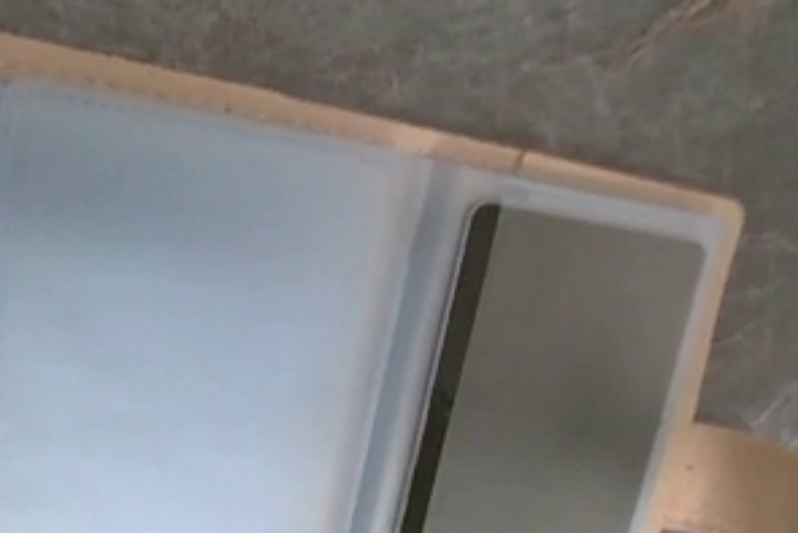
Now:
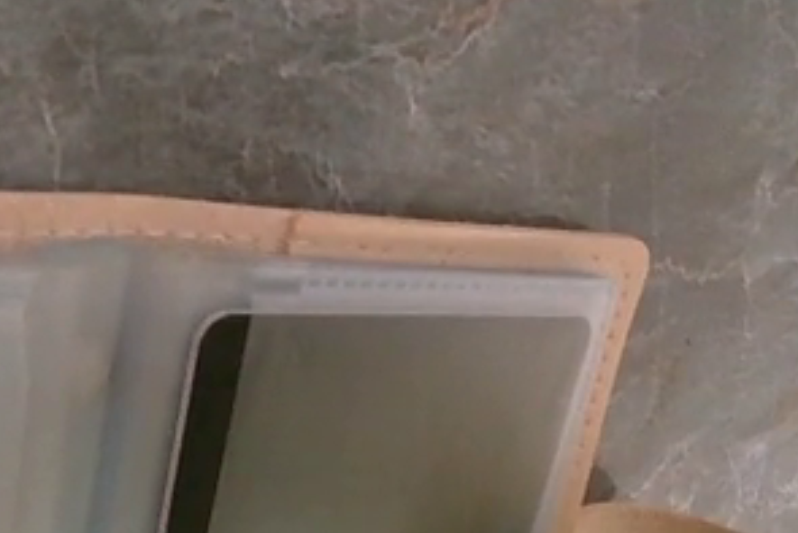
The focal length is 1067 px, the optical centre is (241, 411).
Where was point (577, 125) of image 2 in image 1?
[706, 123]
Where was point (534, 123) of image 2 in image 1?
[677, 117]
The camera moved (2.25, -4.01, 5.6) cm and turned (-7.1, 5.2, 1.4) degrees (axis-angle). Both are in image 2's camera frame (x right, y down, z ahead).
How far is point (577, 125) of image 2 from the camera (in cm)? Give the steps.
In image 1: (706, 123)
Lens distortion: small
With the camera's turn undone = (706, 123) rotated by (7.1, -5.2, -1.4) degrees = (603, -22)
Parallax in y = -22 - 125 = -147 px
Pixels from centre = -22 - 411 = -433 px
Depth = (focal length · move down - pixels from centre · move ahead) / parallax = (1067 · (-4.01) - (-433) · 5.6) / (-147) = (-4278.67 - (-2424.8)) / (-147) = -1853.87 / (-147) = 12.6 cm
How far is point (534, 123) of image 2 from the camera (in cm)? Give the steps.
In image 1: (677, 117)
Lens distortion: small
With the camera's turn undone = (677, 117) rotated by (7.1, -5.2, -1.4) degrees = (575, -29)
Parallax in y = -29 - 123 = -152 px
Pixels from centre = -29 - 411 = -440 px
Depth = (focal length · move down - pixels from centre · move ahead) / parallax = (1067 · (-4.01) - (-440) · 5.6) / (-152) = (-4278.67 - (-2464)) / (-152) = -1814.67 / (-152) = 11.9 cm
